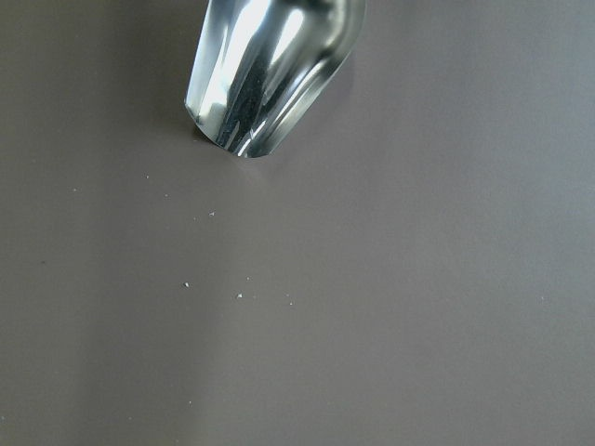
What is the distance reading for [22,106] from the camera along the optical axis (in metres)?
0.311

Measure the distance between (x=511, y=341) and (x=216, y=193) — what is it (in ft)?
0.789

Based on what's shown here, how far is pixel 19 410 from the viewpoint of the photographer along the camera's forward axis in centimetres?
31.8

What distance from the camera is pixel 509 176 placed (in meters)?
0.309

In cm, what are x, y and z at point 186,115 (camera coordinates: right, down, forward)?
(-8.1, -7.7, 31.0)

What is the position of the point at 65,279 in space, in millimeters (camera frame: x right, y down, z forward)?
(-171, 42, 315)

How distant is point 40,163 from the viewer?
1.024ft

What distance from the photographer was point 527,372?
1.028 ft

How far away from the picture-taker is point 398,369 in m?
0.315

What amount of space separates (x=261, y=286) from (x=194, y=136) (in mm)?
119

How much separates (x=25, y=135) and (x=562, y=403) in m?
0.439

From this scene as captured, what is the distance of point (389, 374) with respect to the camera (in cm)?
31.5

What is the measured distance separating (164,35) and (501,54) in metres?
0.242

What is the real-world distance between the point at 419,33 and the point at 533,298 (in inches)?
8.18

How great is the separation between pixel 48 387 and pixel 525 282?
35.9 centimetres

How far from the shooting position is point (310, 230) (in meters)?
0.312

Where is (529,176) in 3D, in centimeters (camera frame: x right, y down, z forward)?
(16.6, -3.3, 30.9)

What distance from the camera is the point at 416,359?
31.4cm
